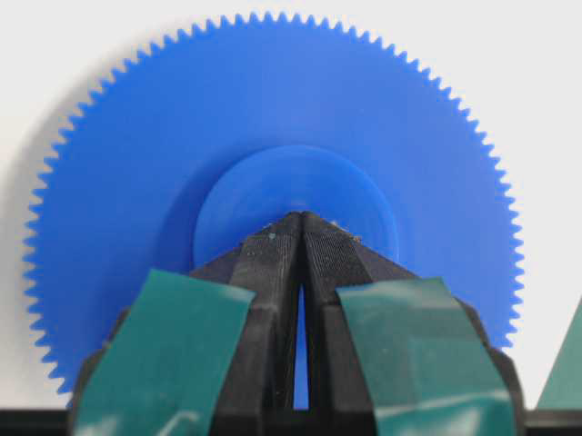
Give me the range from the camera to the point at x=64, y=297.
15.6 cm.
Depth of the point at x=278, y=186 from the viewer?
16.2 cm.
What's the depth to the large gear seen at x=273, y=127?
16.4 cm.
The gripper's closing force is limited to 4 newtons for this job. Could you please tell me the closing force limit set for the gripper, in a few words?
4 newtons
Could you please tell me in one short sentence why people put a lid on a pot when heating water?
A lid traps heat, so the water boils sooner.
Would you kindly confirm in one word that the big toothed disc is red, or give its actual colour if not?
Blue
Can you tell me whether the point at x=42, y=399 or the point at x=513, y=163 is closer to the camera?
The point at x=42, y=399.
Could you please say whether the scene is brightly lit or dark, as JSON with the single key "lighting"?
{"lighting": "bright"}
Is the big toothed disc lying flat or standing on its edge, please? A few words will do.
Lying flat
